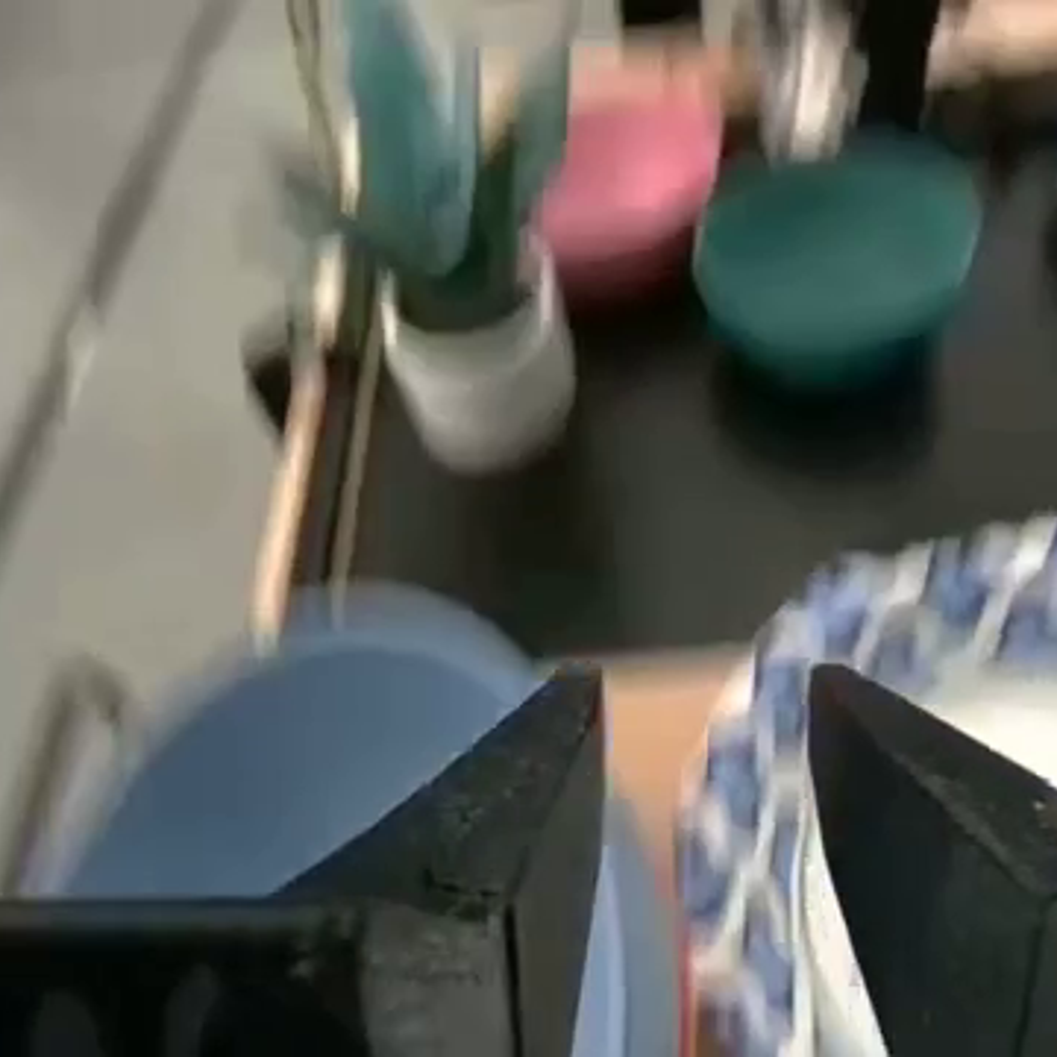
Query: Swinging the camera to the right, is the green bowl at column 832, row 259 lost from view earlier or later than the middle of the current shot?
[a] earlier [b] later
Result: b
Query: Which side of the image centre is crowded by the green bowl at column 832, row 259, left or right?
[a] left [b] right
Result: b
